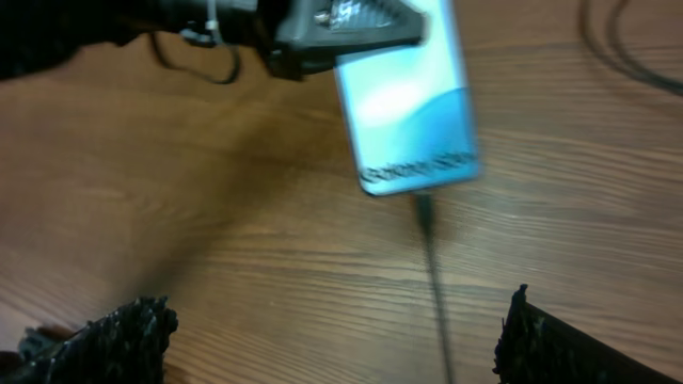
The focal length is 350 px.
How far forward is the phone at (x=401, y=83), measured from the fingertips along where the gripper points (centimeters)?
Along where the gripper points, the separation between its tips and the phone at (x=401, y=83) is 15.1 centimeters.
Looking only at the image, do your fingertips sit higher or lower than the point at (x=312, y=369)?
The fingertips are higher in the image.
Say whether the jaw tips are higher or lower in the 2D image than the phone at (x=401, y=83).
In the 2D image, the jaw tips appear lower than the phone at (x=401, y=83).
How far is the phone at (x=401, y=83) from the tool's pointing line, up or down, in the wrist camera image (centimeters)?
In the end effector frame, the vertical misalignment between the approach axis and the phone at (x=401, y=83) is 4.2 centimeters up.
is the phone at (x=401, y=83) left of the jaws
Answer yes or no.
No.
